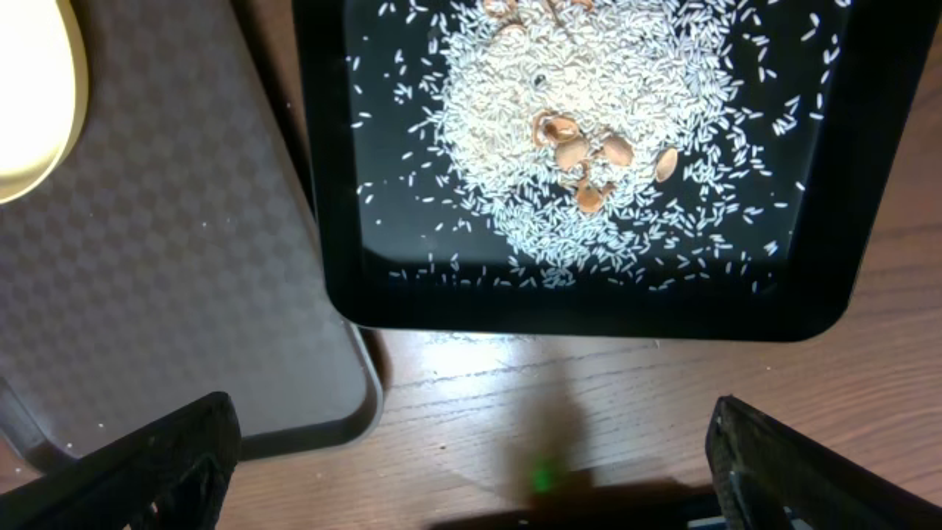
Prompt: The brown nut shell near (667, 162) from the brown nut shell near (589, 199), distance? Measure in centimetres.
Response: 4.5 cm.

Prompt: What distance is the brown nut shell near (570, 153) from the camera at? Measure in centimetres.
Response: 25.8 cm.

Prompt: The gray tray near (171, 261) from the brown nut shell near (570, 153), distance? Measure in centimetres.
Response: 25.8 cm.

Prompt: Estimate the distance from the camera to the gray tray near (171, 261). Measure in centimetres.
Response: 30.6 cm.

